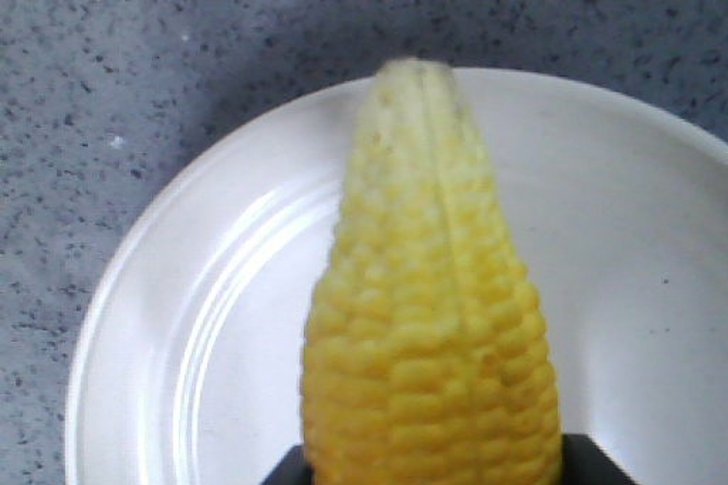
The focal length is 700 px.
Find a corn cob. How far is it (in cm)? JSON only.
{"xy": [433, 428], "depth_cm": 9.4}
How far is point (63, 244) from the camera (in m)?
0.192
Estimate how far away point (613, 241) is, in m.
0.142
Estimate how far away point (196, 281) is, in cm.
16.8
